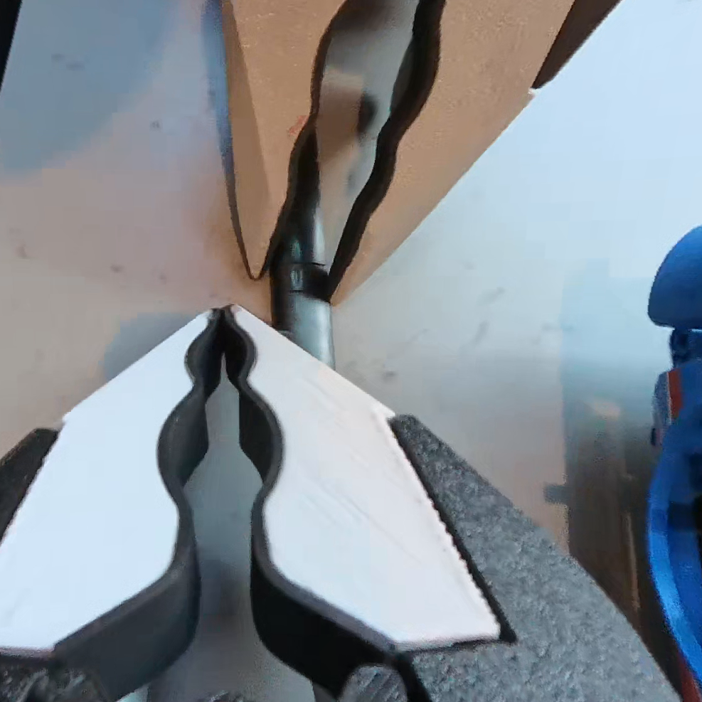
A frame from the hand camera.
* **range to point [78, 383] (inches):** 5.5
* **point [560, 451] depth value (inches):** 6.6
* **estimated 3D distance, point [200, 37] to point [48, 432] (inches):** 5.7
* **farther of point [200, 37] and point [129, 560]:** point [200, 37]
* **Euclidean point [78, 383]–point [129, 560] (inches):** 3.4
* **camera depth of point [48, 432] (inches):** 3.3
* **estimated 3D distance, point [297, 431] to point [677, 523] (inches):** 3.9
